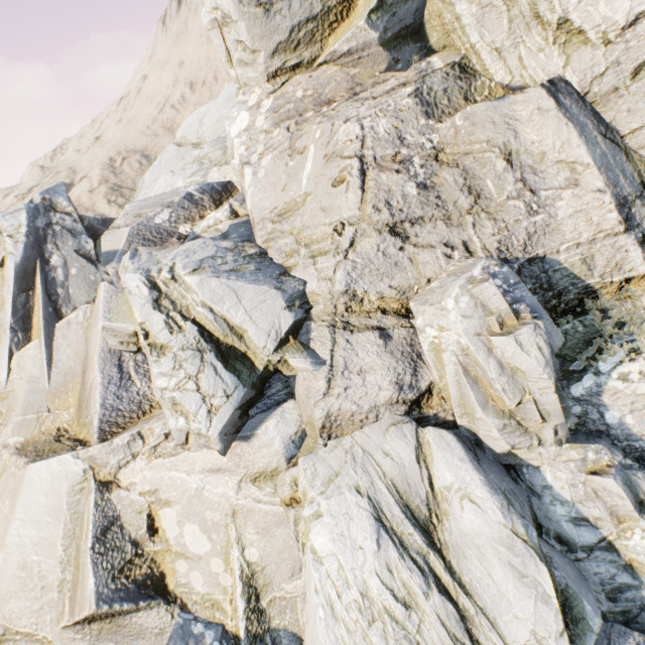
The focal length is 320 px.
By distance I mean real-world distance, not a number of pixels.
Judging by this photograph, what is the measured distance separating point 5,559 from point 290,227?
1185cm

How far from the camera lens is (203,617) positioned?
764 centimetres

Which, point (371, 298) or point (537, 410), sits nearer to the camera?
point (537, 410)

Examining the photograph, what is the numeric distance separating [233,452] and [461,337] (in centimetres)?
620

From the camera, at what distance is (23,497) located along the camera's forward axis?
29.1 feet

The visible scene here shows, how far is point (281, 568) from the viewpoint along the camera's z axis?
24.9 ft

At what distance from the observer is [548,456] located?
6.70m

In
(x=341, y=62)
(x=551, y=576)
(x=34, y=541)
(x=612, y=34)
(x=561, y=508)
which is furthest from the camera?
(x=341, y=62)

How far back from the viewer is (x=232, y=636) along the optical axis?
746 cm

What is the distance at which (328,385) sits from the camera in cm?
784

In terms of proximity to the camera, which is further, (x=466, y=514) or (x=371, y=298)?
(x=371, y=298)

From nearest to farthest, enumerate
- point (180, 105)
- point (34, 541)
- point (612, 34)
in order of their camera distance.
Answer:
1. point (612, 34)
2. point (34, 541)
3. point (180, 105)

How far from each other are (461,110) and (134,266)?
33.7ft

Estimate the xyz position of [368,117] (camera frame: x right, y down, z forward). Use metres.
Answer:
(1.31, -5.85, 9.20)

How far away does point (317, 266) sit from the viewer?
8758 mm

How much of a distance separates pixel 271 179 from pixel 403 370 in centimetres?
718

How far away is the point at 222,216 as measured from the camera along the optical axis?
1082cm

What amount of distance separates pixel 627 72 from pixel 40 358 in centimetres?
1812

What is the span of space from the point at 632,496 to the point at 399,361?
16.3 ft

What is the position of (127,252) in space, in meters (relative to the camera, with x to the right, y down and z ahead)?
(-6.56, -2.36, 10.85)

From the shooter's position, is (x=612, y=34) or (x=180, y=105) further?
(x=180, y=105)

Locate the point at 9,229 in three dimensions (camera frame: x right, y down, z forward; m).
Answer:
(-10.94, -3.26, 11.27)

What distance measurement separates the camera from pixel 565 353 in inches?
298
